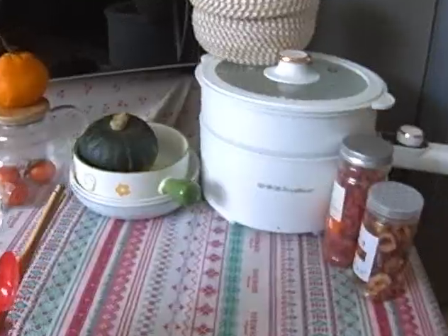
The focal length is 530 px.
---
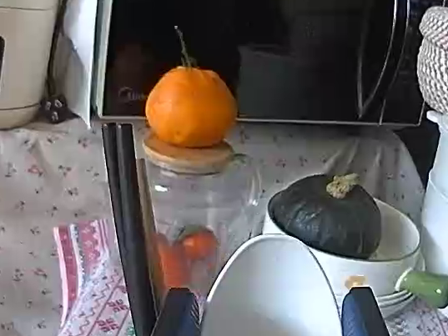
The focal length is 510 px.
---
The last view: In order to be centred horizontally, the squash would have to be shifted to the left.
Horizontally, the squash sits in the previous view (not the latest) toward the left.
